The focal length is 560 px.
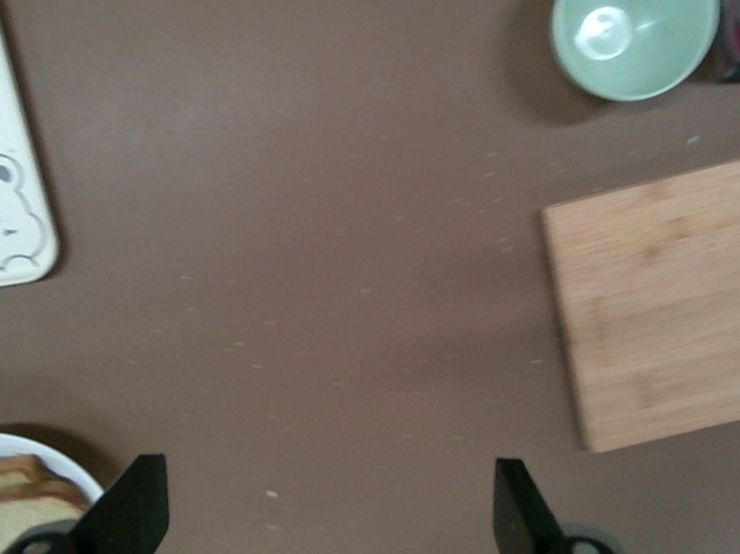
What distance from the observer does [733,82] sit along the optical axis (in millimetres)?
470

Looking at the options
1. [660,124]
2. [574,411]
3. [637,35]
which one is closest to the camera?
[637,35]

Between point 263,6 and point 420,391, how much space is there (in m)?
0.365

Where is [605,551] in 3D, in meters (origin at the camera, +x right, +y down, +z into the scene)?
(0.044, 0.052, 0.104)

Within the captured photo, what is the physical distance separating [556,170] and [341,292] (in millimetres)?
219

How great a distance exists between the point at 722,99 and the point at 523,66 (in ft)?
0.578

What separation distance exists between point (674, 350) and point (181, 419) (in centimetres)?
46.1

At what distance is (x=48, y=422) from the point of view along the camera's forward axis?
528 millimetres

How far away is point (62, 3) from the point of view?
1.493 ft

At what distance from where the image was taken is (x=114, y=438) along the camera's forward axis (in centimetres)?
53.2

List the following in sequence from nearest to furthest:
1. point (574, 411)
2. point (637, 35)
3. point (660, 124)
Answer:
point (637, 35) < point (660, 124) < point (574, 411)

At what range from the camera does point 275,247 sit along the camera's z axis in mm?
496

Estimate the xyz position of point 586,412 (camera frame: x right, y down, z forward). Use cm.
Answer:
(20.1, 12.6, 51.4)

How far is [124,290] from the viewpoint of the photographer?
503 mm

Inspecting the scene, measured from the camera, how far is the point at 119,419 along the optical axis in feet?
1.731

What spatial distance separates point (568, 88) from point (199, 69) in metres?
0.314

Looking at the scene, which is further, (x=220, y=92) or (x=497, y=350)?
(x=497, y=350)

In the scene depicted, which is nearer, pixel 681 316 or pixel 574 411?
pixel 681 316

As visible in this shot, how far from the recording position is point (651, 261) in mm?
485

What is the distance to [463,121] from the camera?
0.475 meters

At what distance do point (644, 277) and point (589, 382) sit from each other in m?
0.106

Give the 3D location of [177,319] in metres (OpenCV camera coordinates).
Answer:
(-0.176, 0.039, 0.509)

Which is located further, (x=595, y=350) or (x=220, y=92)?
(x=595, y=350)
